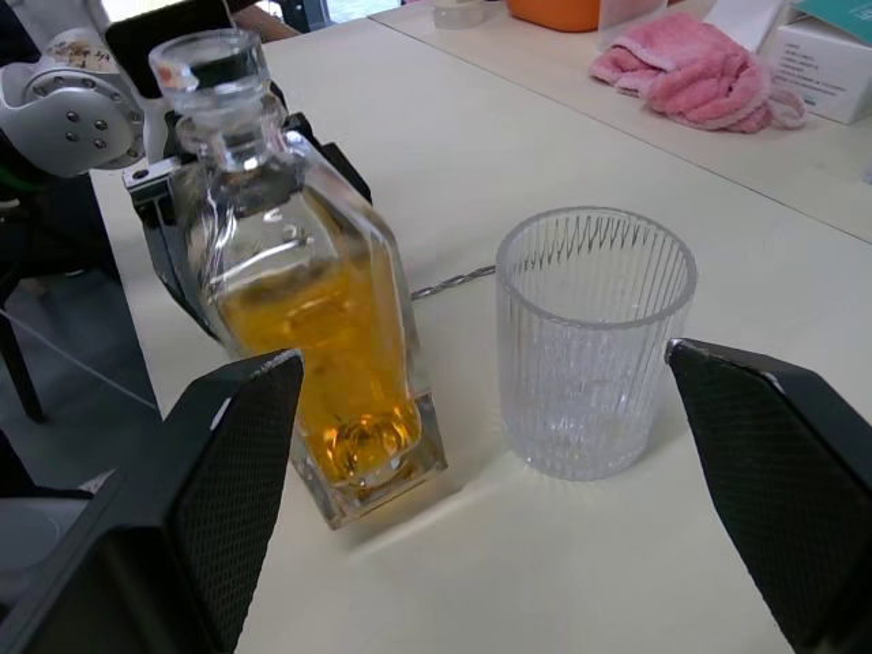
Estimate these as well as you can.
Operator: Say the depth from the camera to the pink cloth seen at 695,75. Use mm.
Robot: That's 434 mm.
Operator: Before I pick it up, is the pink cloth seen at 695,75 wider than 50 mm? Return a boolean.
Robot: true
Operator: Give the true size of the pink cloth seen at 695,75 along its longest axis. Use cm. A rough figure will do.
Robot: It measures roughly 17 cm.
